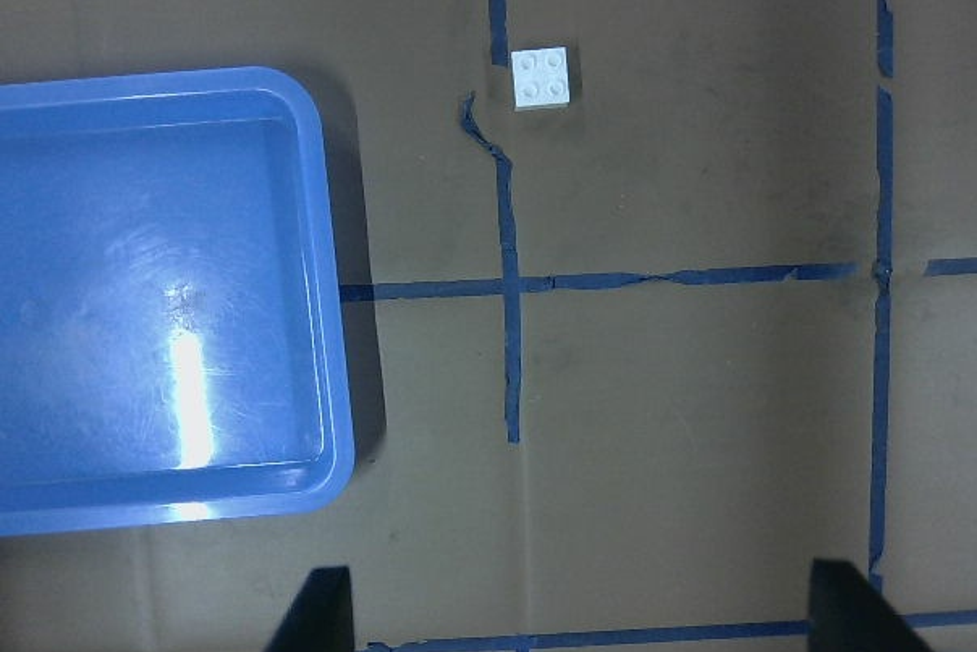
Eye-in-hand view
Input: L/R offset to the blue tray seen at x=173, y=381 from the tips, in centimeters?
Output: 23.1 centimeters to the left
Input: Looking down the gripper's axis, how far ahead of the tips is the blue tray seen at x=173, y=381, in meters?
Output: About 0.311 meters
